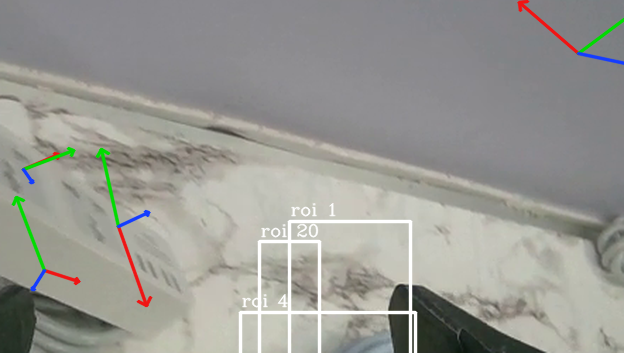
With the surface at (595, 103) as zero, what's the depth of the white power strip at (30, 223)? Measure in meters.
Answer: -0.195 meters.
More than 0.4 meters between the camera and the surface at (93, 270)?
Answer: No.
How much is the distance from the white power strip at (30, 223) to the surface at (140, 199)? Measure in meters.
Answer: 0.145 meters.
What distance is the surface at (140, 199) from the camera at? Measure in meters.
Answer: 0.355 meters.
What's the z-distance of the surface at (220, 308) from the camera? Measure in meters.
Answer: 0.356 meters.
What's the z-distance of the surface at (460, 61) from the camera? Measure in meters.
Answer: 0.363 meters.
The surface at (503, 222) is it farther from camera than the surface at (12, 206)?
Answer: Yes.
